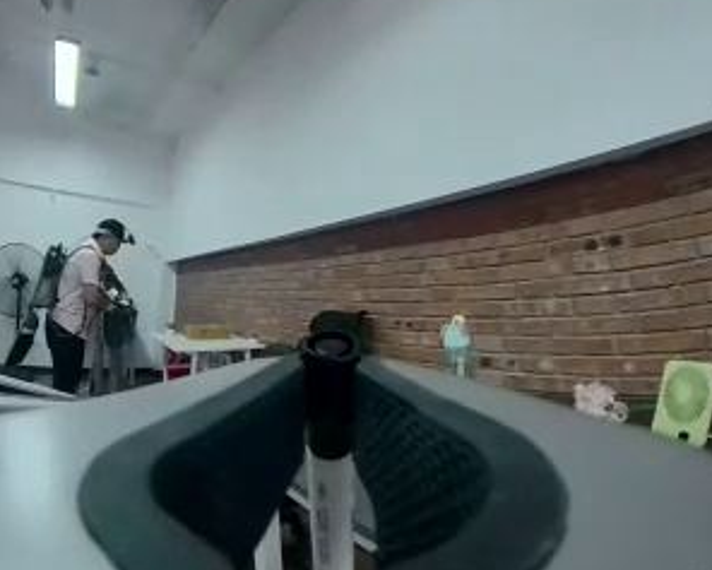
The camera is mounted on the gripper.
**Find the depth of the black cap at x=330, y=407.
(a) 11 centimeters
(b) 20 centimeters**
(a)

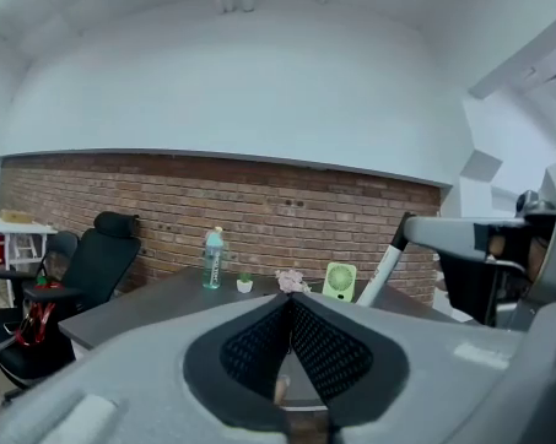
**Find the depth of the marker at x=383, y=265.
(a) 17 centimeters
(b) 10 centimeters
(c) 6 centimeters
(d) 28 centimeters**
(a)

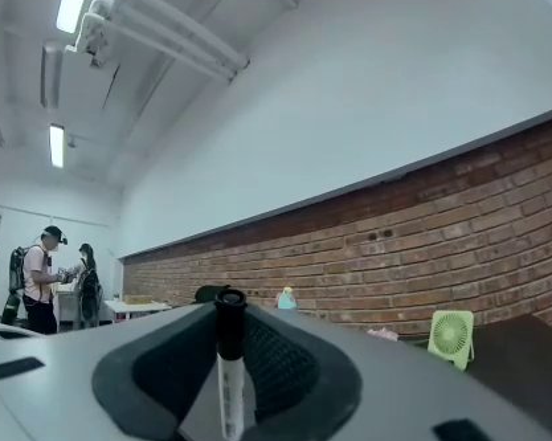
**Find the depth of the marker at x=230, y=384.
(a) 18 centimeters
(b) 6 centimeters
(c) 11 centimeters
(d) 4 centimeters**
(c)

